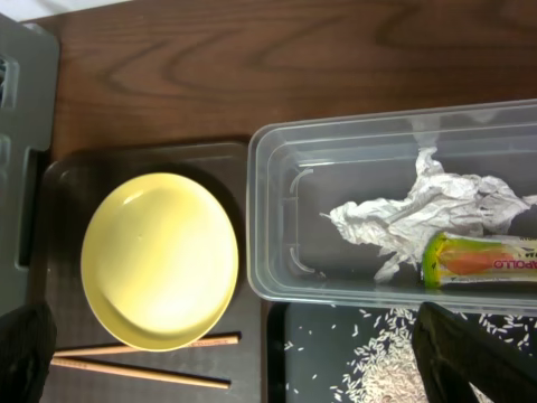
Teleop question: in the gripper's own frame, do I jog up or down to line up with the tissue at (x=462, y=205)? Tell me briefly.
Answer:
Go down.
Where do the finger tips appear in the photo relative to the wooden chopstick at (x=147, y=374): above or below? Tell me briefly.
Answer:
In the photo, the finger tips are above the wooden chopstick at (x=147, y=374).
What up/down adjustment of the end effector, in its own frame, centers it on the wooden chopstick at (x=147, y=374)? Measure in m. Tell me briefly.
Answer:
You'd move 0.259 meters down.
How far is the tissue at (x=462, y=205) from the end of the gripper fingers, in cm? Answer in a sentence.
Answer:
Measured at the fingertips, my distance to the tissue at (x=462, y=205) is 27.9 centimeters.
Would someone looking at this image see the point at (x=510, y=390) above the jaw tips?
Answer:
No.
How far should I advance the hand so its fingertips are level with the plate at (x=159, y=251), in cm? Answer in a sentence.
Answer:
Along the tool axis, the plate at (x=159, y=251) sits beyond the tool tip by 27.1 centimeters.
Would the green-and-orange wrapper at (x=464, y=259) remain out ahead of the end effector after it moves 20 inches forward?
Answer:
no
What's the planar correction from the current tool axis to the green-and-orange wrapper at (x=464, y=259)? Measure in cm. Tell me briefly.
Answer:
Move the gripper 18.6 centimeters right and 9.1 centimeters down.
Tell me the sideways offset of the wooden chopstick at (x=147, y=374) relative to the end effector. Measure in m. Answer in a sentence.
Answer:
Laterally, the wooden chopstick at (x=147, y=374) lies away from the gripper tips by 0.089 meters left.
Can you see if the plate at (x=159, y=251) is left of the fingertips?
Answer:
yes
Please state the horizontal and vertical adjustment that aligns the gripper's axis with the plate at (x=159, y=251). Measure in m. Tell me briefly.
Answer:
Go 0.080 meters left and 0.148 meters down.
